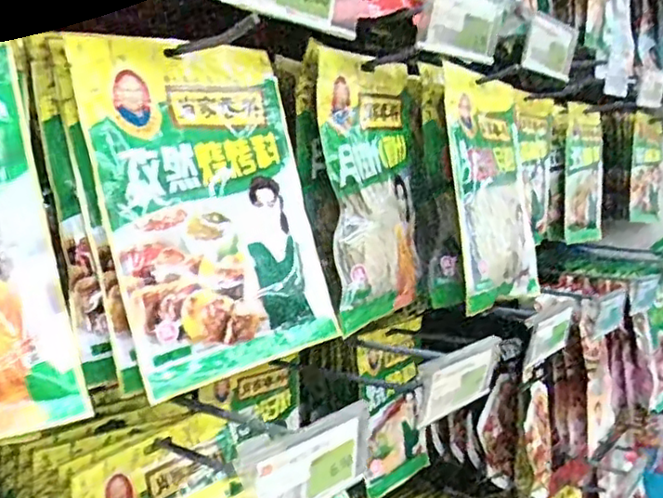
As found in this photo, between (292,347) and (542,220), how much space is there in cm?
49.9

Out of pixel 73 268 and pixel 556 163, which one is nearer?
pixel 73 268

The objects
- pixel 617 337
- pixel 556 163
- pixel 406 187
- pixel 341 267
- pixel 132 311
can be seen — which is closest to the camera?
pixel 132 311

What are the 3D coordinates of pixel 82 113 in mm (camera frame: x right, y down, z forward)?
(-129, -70, 342)

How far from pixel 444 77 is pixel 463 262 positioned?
6.21 inches

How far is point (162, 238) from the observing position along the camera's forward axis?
1.158 feet

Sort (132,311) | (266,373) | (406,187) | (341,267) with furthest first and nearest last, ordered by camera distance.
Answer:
(266,373) → (406,187) → (341,267) → (132,311)

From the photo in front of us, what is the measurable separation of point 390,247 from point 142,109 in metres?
0.230

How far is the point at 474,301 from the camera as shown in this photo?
56.3 centimetres

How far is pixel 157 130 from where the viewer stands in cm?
36.8

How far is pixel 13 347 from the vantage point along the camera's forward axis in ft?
0.940

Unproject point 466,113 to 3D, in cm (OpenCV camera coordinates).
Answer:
(12.0, -12.0, 58.6)

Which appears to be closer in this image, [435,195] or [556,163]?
[435,195]

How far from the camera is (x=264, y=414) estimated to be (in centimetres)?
63.3

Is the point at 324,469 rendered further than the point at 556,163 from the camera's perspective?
No

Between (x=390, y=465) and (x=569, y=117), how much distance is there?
1.568 ft

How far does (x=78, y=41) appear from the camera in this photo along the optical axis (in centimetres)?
34.8

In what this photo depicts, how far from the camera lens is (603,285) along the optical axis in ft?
3.114

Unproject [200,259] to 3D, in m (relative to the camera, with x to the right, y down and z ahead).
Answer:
(-0.074, 0.006, 0.369)

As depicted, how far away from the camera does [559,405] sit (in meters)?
0.828

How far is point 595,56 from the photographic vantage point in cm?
80.8

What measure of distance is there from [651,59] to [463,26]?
73.5 centimetres

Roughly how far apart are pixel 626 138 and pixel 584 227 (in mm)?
254
